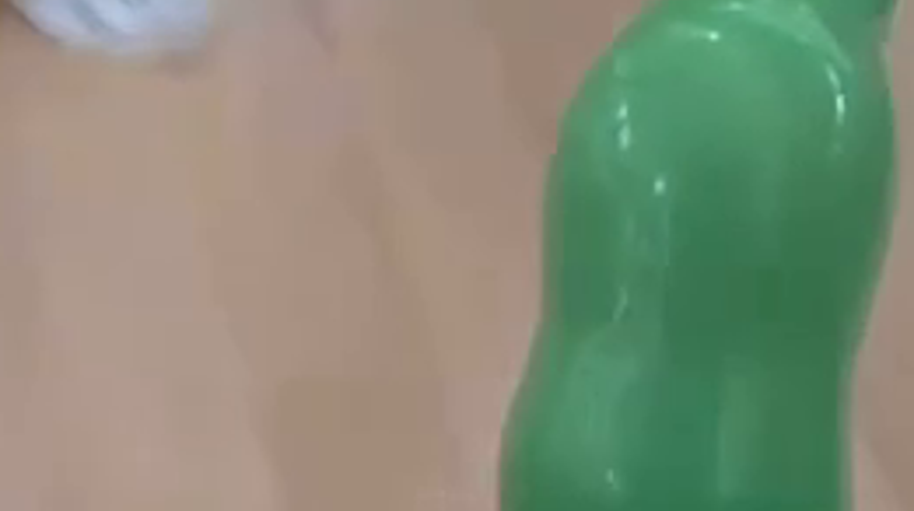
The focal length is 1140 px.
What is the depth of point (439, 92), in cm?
33.0
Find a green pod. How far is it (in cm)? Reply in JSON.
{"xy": [716, 222], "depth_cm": 7.7}
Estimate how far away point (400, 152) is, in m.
0.32
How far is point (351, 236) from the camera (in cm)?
30.5
